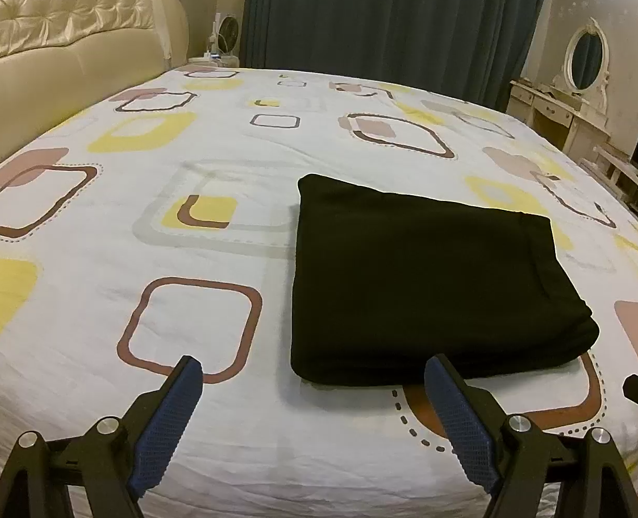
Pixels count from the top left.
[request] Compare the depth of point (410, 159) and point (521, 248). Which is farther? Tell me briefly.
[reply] That would be point (410, 159).
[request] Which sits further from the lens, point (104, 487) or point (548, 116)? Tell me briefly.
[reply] Point (548, 116), by depth.
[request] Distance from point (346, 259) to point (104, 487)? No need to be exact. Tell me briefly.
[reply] About 22 cm, straight-line.
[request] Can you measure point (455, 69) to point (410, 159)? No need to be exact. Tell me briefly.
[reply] roughly 266 cm
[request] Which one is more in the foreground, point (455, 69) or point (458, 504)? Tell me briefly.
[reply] Closer: point (458, 504)
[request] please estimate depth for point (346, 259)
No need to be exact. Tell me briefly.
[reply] About 24 cm.
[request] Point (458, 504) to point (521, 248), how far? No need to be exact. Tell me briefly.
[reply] approx 25 cm
